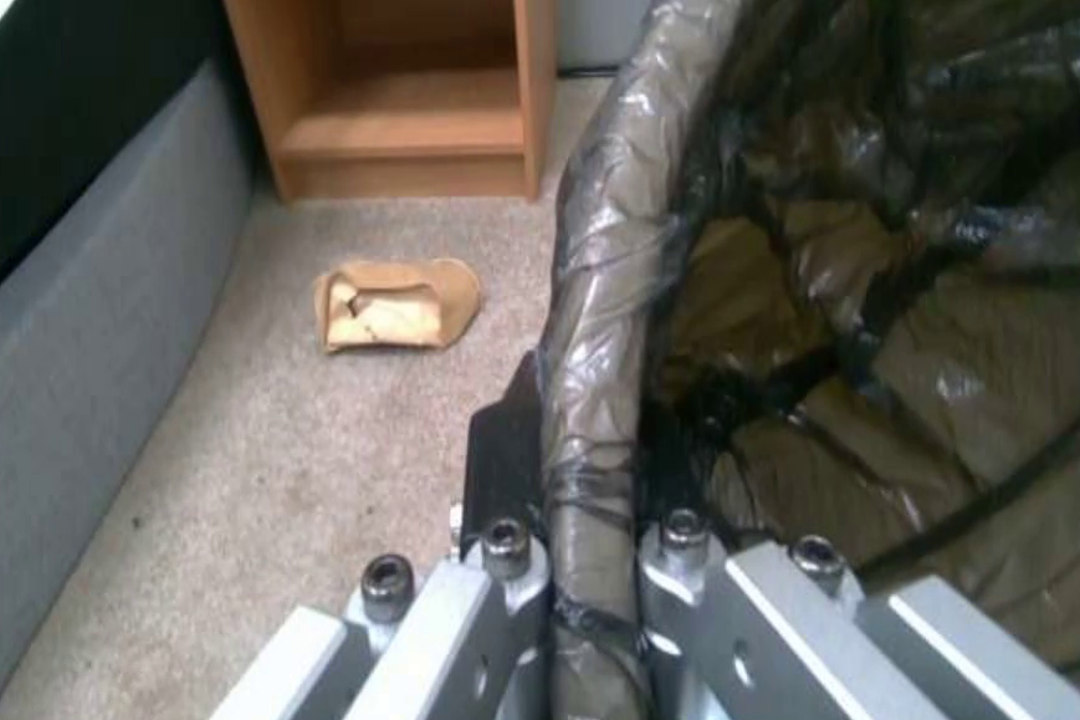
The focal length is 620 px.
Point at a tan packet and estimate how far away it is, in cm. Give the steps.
Location: (397, 305)
Edge pixels: (315, 308), (481, 302)
Size in pixels = √((481 − 315)² + (308 − 302)²) = 166 px
Physical size ≈ 20.2 cm
Depth = focal length × physical size ÷ size in pixels = 620 × 20.2 ÷ 166 = 75.4 cm
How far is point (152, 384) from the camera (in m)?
0.698
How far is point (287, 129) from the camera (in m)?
0.957
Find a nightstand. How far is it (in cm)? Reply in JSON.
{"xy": [410, 129], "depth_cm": 94.4}
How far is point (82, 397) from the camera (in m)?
0.602
